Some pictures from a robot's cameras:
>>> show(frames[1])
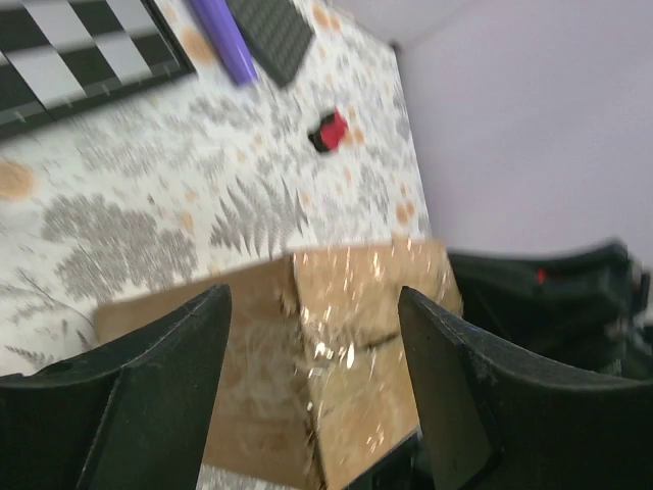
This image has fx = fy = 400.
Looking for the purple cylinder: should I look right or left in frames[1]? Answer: left
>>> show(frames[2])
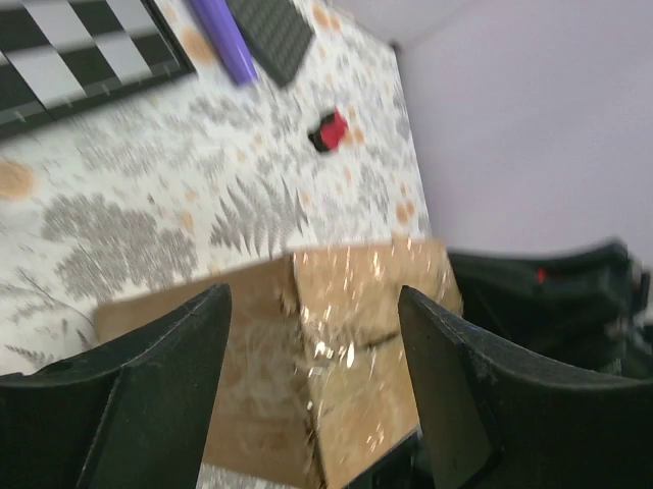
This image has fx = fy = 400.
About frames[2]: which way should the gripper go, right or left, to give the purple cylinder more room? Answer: right
